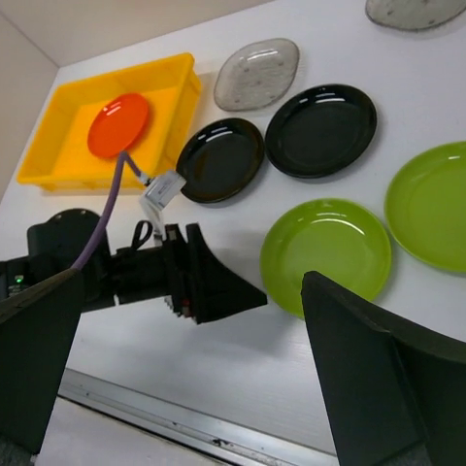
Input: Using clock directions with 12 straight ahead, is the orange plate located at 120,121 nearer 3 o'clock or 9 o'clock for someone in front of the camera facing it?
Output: 3 o'clock
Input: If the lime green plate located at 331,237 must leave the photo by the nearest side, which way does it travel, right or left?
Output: right
